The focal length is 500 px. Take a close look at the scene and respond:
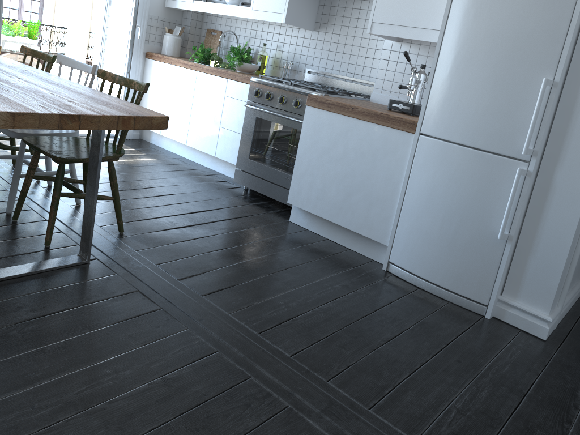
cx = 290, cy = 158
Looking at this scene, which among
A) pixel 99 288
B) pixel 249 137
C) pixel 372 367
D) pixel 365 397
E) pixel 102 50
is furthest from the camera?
pixel 102 50

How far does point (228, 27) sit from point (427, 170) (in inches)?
113

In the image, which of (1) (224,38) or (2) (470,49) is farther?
(1) (224,38)

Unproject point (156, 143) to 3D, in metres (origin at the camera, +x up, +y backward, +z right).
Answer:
(0.15, -4.92, -1.32)

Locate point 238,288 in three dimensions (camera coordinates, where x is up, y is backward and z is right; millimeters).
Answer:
(-609, -2326, -242)

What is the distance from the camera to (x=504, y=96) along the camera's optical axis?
2409 millimetres

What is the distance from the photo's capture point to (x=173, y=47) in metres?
4.84

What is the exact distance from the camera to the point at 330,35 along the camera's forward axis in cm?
408

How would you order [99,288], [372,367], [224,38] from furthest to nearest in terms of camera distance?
[224,38] > [99,288] > [372,367]

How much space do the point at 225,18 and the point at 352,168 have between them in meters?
2.55

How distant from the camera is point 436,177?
264cm

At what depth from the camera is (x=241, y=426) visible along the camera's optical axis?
148 centimetres

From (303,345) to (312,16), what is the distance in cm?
289

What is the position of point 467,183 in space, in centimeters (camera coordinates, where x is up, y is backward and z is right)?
(-13, -253, 90)

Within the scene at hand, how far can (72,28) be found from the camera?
1247 cm

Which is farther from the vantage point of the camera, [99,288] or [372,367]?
[99,288]

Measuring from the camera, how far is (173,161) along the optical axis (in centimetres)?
444

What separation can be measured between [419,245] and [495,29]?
1.17 m

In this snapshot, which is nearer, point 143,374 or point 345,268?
point 143,374

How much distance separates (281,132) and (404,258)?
1302mm

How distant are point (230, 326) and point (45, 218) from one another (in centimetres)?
133

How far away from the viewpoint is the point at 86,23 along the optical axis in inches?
501

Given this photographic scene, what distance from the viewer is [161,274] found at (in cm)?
232
